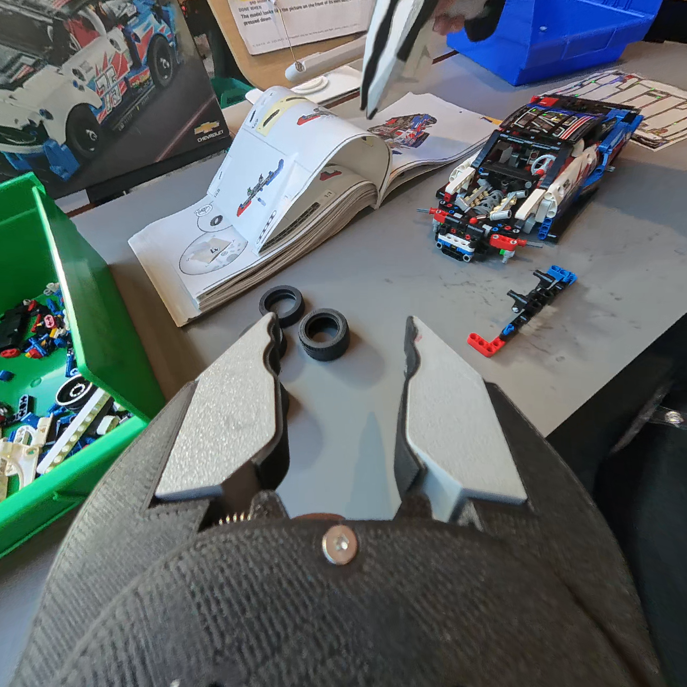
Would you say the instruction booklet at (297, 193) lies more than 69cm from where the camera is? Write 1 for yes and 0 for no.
0

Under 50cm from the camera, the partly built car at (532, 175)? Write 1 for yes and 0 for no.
1

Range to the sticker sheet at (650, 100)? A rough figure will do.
About 42cm.

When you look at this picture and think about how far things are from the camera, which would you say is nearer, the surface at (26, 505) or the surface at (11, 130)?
The surface at (26, 505).

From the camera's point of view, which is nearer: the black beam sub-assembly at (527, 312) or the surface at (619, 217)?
The black beam sub-assembly at (527, 312).

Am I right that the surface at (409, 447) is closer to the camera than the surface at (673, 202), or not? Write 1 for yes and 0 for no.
1

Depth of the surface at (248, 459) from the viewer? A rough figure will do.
About 7cm.

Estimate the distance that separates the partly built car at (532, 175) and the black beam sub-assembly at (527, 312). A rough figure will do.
About 14cm.

